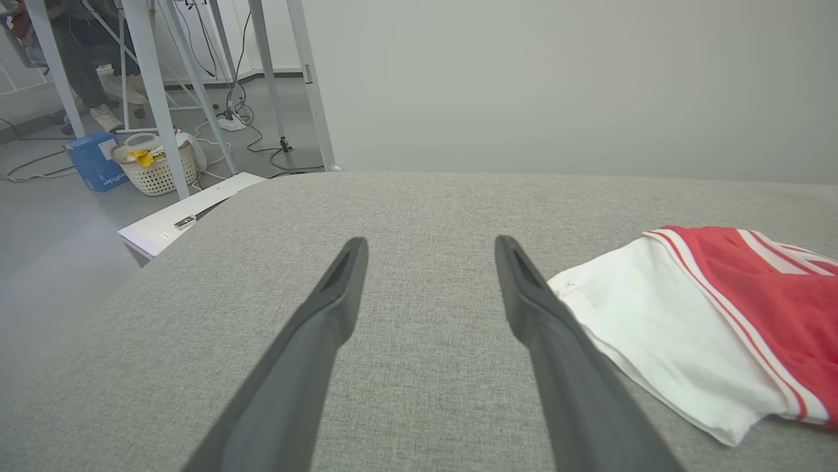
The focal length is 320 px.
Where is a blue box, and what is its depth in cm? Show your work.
Position in the image: (88, 149)
Edges: (87, 135), (108, 189)
Span in pixels = √((108 - 87)² + (189 - 135)²) = 58 px
Physical span ≈ 19.0 cm
Depth = focal length × physical span / span in pixels = 320 × 19.0 / 58 = 104.8 cm
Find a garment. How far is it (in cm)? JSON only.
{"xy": [705, 303], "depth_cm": 20.3}
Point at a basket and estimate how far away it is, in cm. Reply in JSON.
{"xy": [152, 179], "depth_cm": 98.9}
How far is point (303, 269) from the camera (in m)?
0.252
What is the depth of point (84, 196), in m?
1.090
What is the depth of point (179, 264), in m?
0.277
